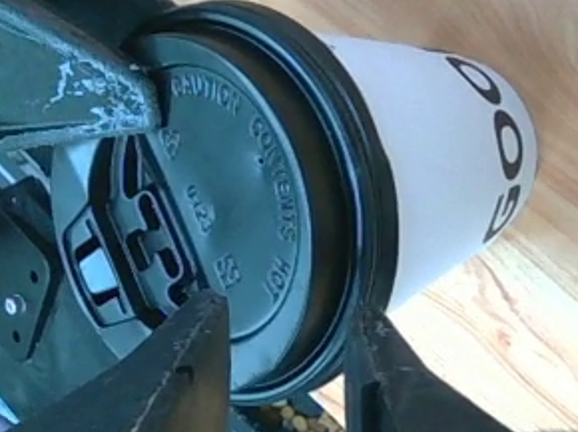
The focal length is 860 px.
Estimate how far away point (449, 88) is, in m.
0.216
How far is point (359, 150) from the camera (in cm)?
16.4
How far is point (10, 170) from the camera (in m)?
0.433
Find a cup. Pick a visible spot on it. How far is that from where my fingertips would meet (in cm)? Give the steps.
Where the fingertips would meet: at (284, 312), depth ≈ 14.9 cm
Cup: at (329, 174), depth ≈ 16.3 cm
Forward = object depth − fingertip depth = 16.3 − 14.9 = 1.4 cm
Right of the fingertips ≈ 0.8 cm
Down from the fingertips ≈ -2.4 cm
Distance = √(forward² + right² + down²) = √(1.4² + 0.8² + (-2.4)²) = 2.9 cm
